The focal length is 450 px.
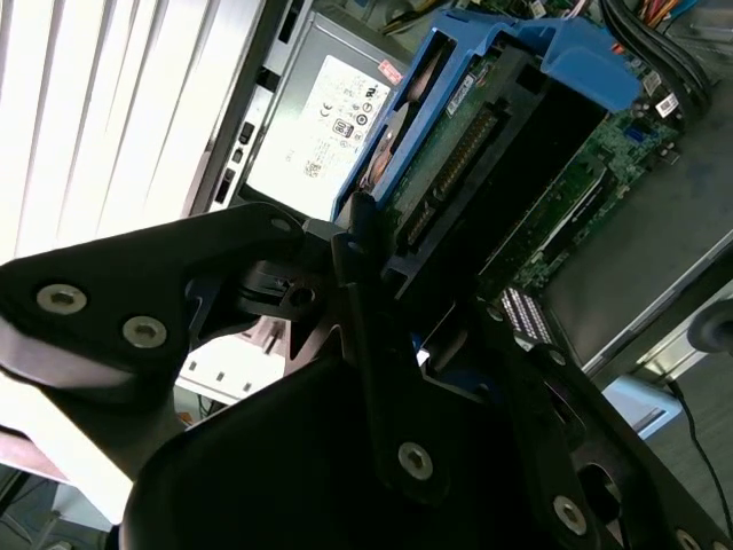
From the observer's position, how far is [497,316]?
0.409 feet

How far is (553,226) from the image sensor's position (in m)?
0.396

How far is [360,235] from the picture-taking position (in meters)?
0.131

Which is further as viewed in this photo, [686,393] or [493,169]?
[686,393]

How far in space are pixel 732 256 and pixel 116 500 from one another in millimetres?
385

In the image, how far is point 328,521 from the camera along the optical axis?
6.0cm

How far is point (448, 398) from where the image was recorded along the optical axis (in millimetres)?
89

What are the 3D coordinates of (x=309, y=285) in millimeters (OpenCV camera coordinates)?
(-14, 3, 111)

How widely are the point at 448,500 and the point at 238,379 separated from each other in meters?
0.607

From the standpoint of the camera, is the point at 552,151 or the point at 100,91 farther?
the point at 100,91

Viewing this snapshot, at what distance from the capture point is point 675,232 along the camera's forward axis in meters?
0.367

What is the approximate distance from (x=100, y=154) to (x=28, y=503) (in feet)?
7.774

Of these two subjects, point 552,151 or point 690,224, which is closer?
point 552,151

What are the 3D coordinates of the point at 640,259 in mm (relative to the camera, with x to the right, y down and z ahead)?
(237, -11, 387)

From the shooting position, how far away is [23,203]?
1.630ft

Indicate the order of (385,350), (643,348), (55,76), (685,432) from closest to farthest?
(385,350)
(643,348)
(55,76)
(685,432)

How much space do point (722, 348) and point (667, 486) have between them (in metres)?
0.589

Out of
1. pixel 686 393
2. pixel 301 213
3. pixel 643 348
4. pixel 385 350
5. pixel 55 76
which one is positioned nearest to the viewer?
pixel 385 350

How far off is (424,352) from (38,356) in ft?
0.299

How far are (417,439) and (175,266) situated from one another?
53 millimetres

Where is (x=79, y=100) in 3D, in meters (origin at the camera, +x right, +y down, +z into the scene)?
(-0.278, -0.167, 0.436)

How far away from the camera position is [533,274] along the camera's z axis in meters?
0.504

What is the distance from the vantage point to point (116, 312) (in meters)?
0.071
